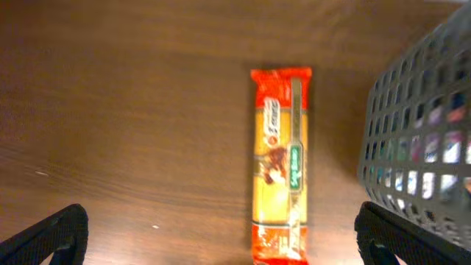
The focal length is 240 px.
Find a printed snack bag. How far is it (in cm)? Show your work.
Position in the image: (280, 188)
Endpoints: (254, 166), (305, 166)
Size in pixels = 305 - 254 = 51 px
Actual size ≈ 8.0 cm
Distance from the camera = focal length · actual size / size in pixels = 240 · 8.0 / 51 = 37.6 cm
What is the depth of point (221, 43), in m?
0.43
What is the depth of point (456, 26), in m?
0.21
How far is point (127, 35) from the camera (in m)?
0.43
